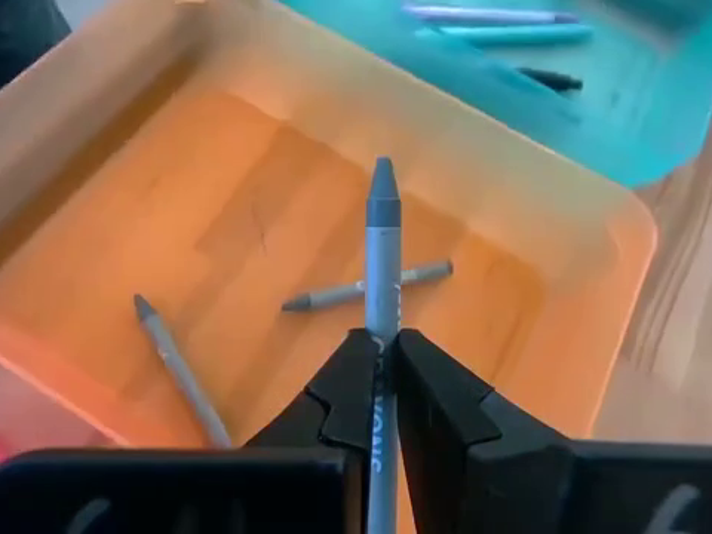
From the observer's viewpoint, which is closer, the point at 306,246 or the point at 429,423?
the point at 429,423

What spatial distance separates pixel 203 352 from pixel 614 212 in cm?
19.3

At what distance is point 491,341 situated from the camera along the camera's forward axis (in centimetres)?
23.7

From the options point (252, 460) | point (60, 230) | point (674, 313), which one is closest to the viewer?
point (252, 460)

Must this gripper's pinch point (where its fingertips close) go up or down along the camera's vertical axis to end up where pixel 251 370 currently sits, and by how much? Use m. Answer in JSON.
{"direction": "down", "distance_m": 0.026}

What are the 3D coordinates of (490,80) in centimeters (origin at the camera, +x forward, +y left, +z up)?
(28.2, -7.8, 10.9)

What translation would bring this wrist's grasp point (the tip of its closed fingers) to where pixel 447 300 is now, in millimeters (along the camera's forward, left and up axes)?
(133, -38, 3)

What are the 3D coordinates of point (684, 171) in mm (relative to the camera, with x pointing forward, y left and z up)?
(300, -203, 59)

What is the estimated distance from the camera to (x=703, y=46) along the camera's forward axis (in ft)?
0.93

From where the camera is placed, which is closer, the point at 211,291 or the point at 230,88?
the point at 211,291

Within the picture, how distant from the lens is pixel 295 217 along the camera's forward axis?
24.8 cm

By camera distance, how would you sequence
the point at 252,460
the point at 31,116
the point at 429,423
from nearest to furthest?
the point at 252,460 → the point at 429,423 → the point at 31,116

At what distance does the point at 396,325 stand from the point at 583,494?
0.07 m

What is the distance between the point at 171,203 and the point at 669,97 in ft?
0.96

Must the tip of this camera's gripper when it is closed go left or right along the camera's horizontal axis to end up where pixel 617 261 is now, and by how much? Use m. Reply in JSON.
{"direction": "right", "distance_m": 0.109}

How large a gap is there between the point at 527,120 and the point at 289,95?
0.14 meters

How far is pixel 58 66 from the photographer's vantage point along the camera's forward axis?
8.09 inches

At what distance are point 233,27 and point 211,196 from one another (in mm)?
90

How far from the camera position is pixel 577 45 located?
1.076ft

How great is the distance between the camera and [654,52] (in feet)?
1.10

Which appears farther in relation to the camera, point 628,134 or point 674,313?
point 628,134

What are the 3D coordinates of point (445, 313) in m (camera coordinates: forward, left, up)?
(0.239, -0.044, -0.023)

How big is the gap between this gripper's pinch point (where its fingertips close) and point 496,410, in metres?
0.04

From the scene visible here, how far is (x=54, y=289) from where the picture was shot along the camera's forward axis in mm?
216

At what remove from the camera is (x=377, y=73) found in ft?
0.78

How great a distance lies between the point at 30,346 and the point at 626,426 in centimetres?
27.8

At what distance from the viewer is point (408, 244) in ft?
0.82
